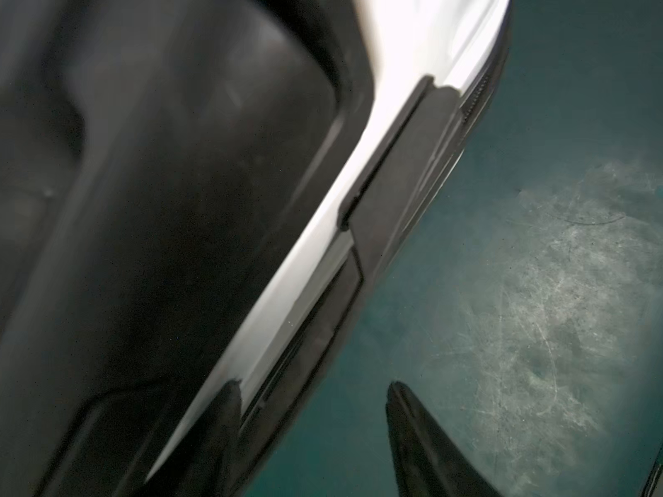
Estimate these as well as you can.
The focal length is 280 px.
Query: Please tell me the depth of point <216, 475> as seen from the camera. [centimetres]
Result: 7.1 centimetres, roughly.
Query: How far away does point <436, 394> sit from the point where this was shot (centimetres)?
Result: Point <436, 394> sits about 26.0 centimetres away.
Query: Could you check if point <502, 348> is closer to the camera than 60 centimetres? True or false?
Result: true
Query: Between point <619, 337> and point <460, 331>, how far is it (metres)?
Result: I get 0.115 metres.
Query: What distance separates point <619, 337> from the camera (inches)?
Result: Roughly 9.2 inches from the viewpoint.
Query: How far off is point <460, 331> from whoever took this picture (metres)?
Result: About 0.259 metres from the camera.
